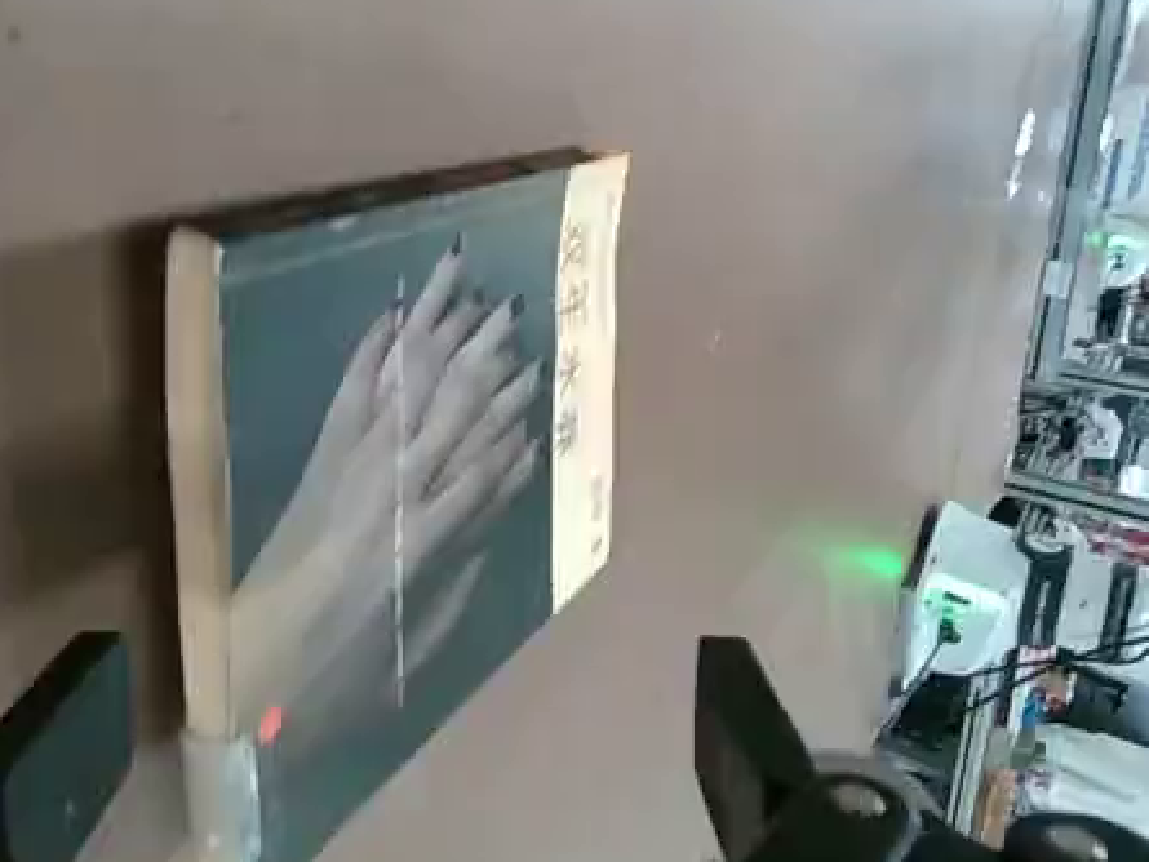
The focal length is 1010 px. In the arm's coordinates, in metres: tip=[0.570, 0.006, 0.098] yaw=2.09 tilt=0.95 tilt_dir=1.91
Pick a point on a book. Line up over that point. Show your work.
Book: at (391, 499)
Going straight down, the gripper lands at: (53, 489)
Error right in the picture ≈ 0.075 m
Error up in the picture ≈ -0.022 m
Picture right, in the arm's axes = (cos(yaw), sin(yaw)) = (cos(2.09), sin(2.09)) = (-0.496, 0.868)
Picture up, in the arm's axes = (-sin(yaw), cos(yaw)) = (-0.868, -0.496)
Move = error right × picture right + error up × picture up = 0.075 × (-0.496, 0.868) + (-0.022) × (-0.868, -0.496) = (-0.018, 0.076) m
Goal = tip + move = (0.570, 0.006) + (-0.018, 0.076) = (0.552, 0.082) m
Distance to move = √((-0.018)² + 0.076²) = 0.078 m
Lined up to begin with (within 0.02 m)? 0.078 ≥ 0.02, so no
